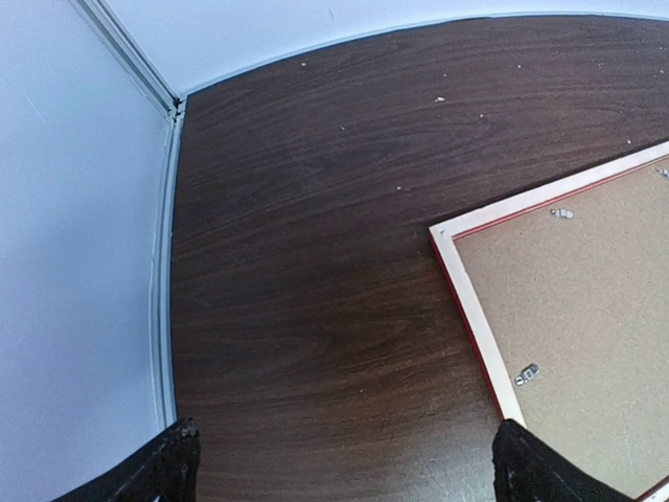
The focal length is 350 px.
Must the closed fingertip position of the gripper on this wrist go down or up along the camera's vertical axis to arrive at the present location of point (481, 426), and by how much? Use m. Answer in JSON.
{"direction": "down", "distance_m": 0.087}

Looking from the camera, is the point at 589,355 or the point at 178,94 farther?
the point at 178,94

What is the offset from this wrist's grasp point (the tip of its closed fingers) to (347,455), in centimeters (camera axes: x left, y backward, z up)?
(-0.2, -18.3, -11.6)

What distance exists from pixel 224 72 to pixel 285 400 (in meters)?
0.51

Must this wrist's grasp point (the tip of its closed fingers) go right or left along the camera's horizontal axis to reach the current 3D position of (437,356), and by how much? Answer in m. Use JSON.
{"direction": "right", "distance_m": 0.081}

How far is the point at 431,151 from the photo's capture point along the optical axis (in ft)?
1.21

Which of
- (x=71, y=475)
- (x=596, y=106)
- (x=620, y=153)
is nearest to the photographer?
(x=71, y=475)

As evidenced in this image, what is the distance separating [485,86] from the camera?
1.272 feet

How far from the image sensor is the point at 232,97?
47.2 centimetres

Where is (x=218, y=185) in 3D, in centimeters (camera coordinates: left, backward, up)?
(15.4, -41.2, 9.4)

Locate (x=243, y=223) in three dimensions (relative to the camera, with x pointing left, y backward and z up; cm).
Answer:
(11.3, -38.3, 4.3)

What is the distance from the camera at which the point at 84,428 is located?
0.24 meters

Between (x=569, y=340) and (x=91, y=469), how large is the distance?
45.0 centimetres

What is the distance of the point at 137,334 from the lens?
14.10 inches

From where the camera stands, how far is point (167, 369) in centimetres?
34.0

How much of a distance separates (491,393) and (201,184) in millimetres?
404

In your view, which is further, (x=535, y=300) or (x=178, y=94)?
(x=178, y=94)

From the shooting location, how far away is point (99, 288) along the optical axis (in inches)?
12.68

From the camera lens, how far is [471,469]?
9.85 inches

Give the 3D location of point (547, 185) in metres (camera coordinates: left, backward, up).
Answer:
(-0.203, -0.306, 0.076)

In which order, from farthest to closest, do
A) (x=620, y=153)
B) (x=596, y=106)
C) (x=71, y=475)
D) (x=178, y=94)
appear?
(x=178, y=94)
(x=596, y=106)
(x=620, y=153)
(x=71, y=475)

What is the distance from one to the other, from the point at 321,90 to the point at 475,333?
0.36 meters

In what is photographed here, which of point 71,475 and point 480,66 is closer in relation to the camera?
point 71,475

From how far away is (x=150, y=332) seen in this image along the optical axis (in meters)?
0.37

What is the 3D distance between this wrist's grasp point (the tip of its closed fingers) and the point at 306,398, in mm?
223

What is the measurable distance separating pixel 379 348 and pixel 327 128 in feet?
0.87

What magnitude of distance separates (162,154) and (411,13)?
46.1 centimetres
